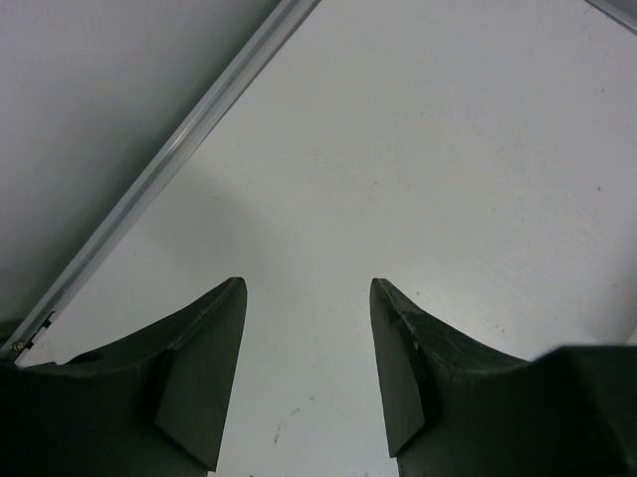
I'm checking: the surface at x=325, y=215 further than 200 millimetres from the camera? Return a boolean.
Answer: True
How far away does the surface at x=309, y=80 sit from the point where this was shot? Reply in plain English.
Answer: It's about 432 millimetres away.
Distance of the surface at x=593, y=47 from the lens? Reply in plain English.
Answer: About 420 millimetres.
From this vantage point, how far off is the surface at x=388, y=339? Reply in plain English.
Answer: Somewhere near 106 millimetres.
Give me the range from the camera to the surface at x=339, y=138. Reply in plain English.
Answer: Depth: 423 millimetres.
